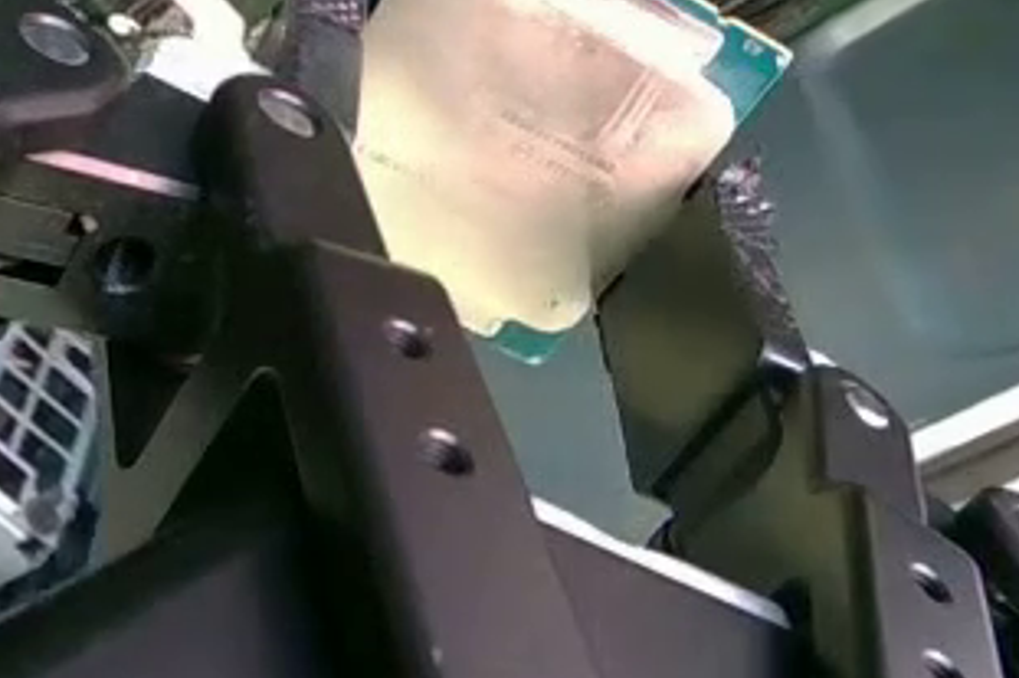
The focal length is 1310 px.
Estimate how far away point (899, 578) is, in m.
0.096
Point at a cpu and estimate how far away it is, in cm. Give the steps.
Pixel: (588, 198)
Opposite edges: (362, 29), (668, 212)
Apparent span = sqrt((668 - 362)^2 + (212 - 29)^2) = 357 px
Real span: about 4.0 cm
Depth = focal length * real span / apparent span = 1310 * 4.0 / 357 = 14.7 cm
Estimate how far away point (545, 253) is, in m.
0.152
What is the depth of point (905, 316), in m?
0.246
